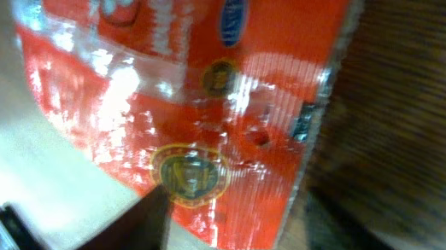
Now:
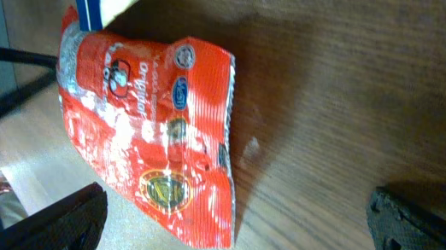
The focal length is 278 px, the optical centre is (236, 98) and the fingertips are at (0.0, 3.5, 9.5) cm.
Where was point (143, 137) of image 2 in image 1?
[161, 92]
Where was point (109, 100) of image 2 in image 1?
[101, 32]
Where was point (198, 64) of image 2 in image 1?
out of view
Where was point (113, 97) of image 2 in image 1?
[107, 27]
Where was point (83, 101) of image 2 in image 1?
[55, 40]
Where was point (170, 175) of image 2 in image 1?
[199, 152]
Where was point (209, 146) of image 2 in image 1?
[278, 106]
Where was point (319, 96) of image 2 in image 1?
out of view
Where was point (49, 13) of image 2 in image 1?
out of view
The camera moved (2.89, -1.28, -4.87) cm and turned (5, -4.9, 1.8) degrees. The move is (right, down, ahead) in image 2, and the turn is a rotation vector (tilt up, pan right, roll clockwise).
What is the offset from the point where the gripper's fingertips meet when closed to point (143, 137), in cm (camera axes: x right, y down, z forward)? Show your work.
In image 1: (161, 92)
Lens distortion: small
Without the rotation = (161, 92) rotated by (-5, 4.9, -1.8) degrees = (186, 118)
Disparity in x = 186 - 143 = 43 px
Pixels from centre = 186 - 236 = -50 px
Depth = (focal length * move right - pixels from centre * move ahead) / disparity = (278 * 2.89 - (-50) * (-4.87)) / 43 = (803.42 - 243.5) / 43 = 559.92 / 43 = 13.0 cm
Right of the camera = (x - centre x) * depth / focal length = (143 - 236) * 13.0 / 278 = -4.3 cm
Down from the camera = (y - centre y) * depth / focal length = (137 - 98) * 13.0 / 278 = 1.8 cm
Offset = (right, down, depth) - fingertips = (-4.3, 1.8, 13.0) - (0.0, 3.5, 9.5) = (-4.3, -1.7, 3.5) cm
Would the fingertips close on that exact spot? no
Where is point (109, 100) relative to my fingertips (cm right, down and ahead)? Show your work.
In image 1: (101, 32)
Lens distortion: small
Without the rotation = (101, 32) rotated by (-5, 4.9, -1.8) degrees = (130, 63)
Disparity in y = 63 - 100 = -37 px
Pixels from centre = 63 - 98 = -35 px
Depth = (focal length * move down - pixels from centre * move ahead) / disparity = (278 * (-1.28) - (-35) * (-4.87)) / (-37) = (-355.84 - 170.45) / (-37) = -526.29 / (-37) = 14.2 cm
Right of the camera = (x - centre x) * depth / focal length = (109 - 236) * 14.2 / 278 = -6.5 cm
Down from the camera = (y - centre y) * depth / focal length = (100 - 98) * 14.2 / 278 = 0.1 cm
Offset = (right, down, depth) - fingertips = (-6.5, 0.1, 14.2) - (0.0, 3.5, 9.5) = (-6.5, -3.4, 4.7) cm
Would the fingertips close on that exact spot? no
